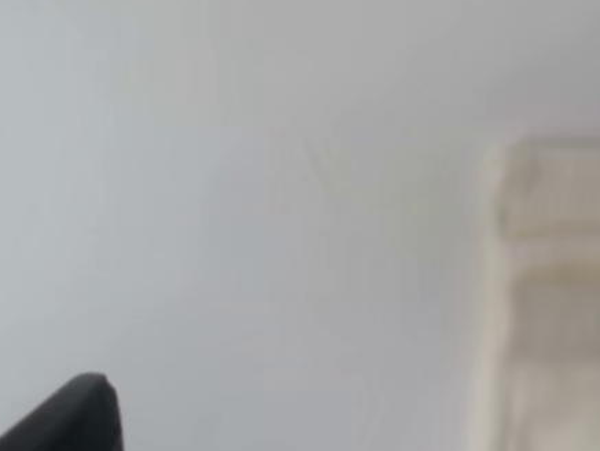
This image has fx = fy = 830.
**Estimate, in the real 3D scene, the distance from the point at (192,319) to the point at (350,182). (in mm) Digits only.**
56

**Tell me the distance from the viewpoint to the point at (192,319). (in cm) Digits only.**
22.3

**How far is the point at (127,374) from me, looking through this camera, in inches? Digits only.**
9.0

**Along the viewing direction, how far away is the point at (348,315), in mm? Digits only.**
218

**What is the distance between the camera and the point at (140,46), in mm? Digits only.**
210

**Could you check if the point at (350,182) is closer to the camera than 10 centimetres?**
no

